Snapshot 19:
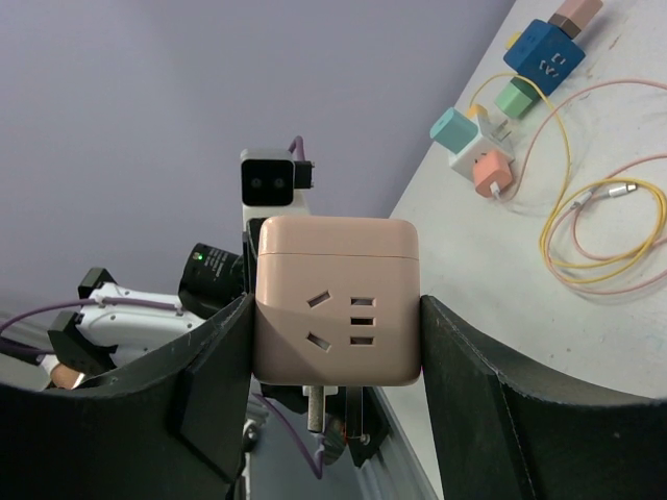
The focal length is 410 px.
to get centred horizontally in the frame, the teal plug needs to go left.
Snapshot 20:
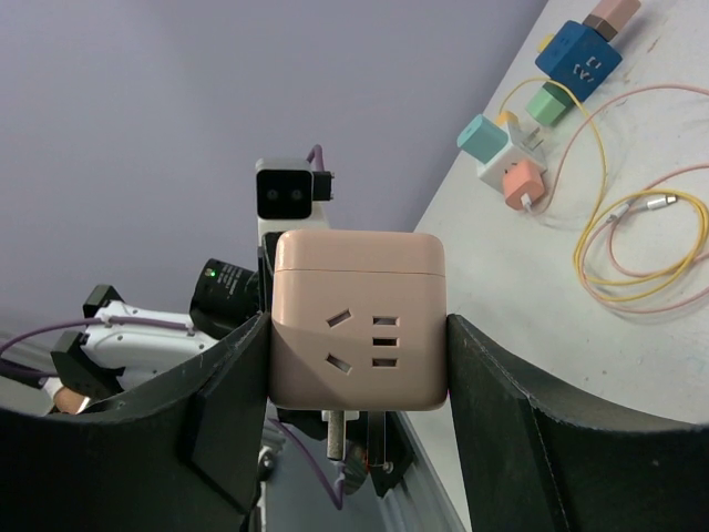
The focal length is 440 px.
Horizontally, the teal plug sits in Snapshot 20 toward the right.
